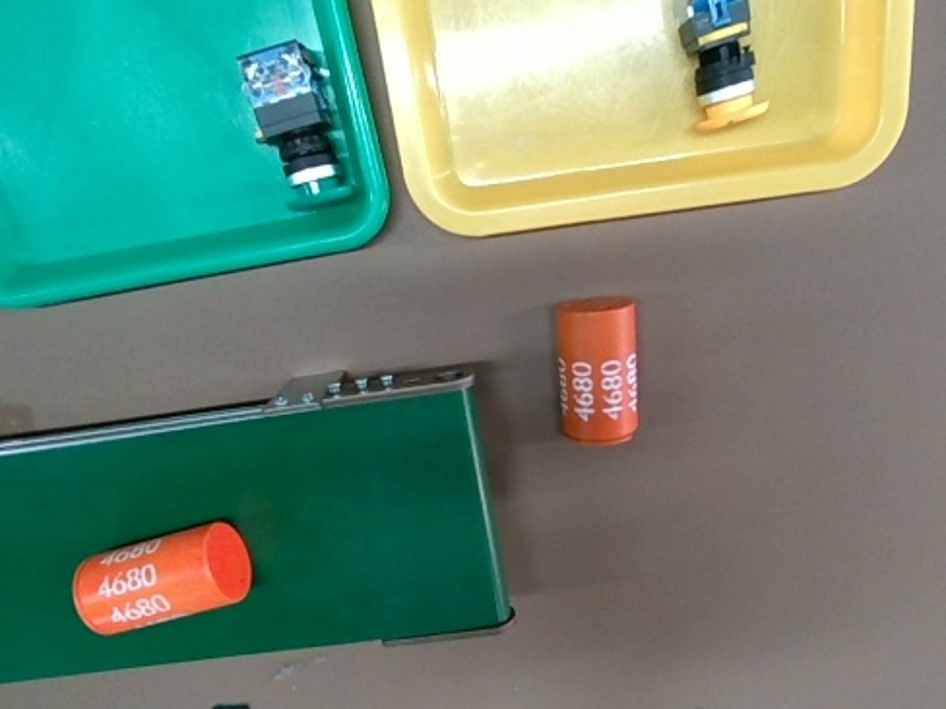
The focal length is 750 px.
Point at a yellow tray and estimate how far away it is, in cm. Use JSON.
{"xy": [545, 105], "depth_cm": 40.9}
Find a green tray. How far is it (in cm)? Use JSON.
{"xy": [355, 493], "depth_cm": 42.4}
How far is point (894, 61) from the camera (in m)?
0.376
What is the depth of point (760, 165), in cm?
40.6
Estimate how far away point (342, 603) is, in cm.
45.0
